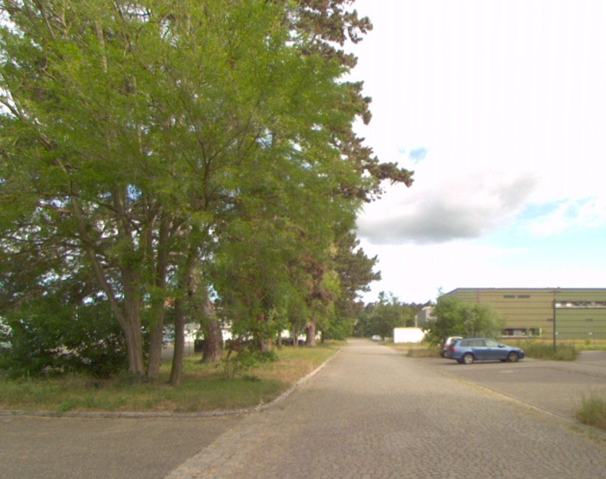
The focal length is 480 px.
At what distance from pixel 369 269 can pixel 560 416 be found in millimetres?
32987

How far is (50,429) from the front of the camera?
29.2ft

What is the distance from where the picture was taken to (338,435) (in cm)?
757

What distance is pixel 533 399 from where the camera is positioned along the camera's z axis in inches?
466

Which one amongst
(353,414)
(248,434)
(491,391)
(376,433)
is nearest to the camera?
(376,433)

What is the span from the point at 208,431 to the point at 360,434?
9.38 ft

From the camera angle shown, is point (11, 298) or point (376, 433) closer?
point (376, 433)

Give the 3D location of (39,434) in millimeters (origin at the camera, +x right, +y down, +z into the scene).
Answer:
(-4515, 3403, 8397)

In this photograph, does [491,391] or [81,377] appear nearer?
[81,377]

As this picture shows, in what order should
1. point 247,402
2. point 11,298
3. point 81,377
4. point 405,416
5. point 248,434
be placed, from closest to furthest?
1. point 248,434
2. point 405,416
3. point 247,402
4. point 81,377
5. point 11,298

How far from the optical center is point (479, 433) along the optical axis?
24.3 ft

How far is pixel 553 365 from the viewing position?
2234 centimetres

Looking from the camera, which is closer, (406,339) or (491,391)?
(491,391)

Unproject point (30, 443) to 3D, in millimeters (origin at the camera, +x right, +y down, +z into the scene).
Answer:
(-4283, 3258, 7683)

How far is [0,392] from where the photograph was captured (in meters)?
10.6

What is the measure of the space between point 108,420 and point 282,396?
4471 millimetres

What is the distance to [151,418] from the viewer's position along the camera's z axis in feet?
30.5

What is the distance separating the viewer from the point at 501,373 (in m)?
19.8

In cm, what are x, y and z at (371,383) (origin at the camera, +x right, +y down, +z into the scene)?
(236, 493, 1564)

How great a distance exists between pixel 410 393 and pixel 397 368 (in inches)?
386

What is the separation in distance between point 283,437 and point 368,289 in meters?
45.8

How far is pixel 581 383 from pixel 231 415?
1240cm

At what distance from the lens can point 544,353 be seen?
2779 centimetres
